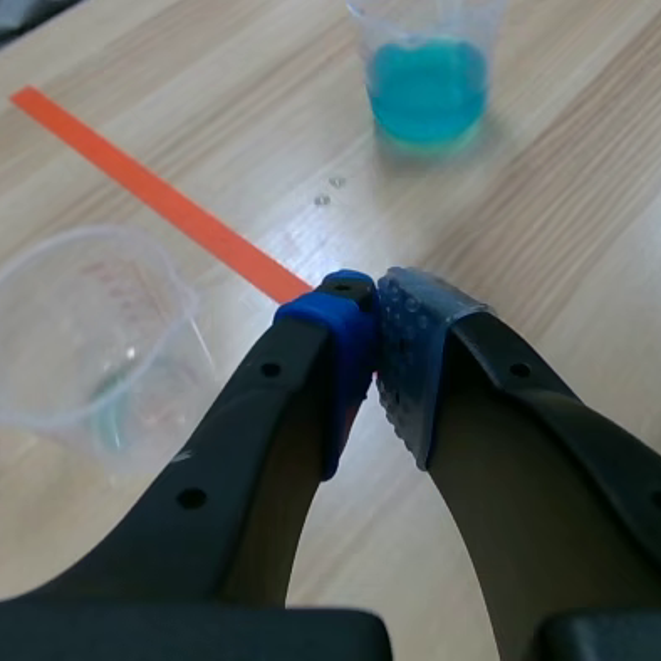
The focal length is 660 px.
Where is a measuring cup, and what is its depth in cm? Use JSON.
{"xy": [78, 351], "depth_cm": 33.4}
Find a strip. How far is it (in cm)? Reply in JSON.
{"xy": [202, 225], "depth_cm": 40.4}
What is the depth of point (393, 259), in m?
0.38
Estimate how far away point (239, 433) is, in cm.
6.5
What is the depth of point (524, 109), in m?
0.44
